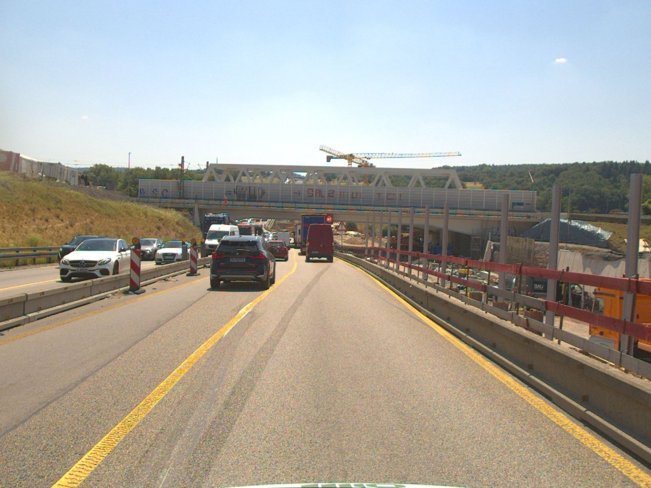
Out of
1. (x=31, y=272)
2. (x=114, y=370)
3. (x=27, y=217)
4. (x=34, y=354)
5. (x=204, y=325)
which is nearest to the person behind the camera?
(x=114, y=370)

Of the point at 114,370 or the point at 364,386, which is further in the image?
the point at 114,370

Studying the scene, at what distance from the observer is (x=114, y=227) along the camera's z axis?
63.5 m

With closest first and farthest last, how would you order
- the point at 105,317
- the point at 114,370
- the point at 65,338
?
the point at 114,370 → the point at 65,338 → the point at 105,317

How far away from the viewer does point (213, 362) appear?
320 inches

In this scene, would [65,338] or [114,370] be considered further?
[65,338]

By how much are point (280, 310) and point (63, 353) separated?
6.23 metres

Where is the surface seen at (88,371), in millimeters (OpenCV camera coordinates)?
(-2698, 1377, 7443)

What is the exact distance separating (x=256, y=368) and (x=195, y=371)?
73 cm

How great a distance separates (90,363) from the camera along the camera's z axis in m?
7.95

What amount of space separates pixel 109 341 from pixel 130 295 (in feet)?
26.6

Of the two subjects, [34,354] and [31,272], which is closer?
[34,354]

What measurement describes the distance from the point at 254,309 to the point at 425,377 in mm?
7361

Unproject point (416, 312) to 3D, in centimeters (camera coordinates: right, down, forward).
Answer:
(199, 141, 1432)

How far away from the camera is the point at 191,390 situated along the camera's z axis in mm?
6632

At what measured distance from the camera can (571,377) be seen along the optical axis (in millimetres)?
6373

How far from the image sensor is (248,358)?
8.56 metres

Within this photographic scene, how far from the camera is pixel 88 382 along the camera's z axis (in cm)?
696

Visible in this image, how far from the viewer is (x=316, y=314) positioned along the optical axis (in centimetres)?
1350

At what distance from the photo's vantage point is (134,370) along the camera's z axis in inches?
298

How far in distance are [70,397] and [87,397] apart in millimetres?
154

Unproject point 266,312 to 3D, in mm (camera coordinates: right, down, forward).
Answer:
(-1245, 1380, 13925)

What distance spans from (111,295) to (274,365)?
9.97m
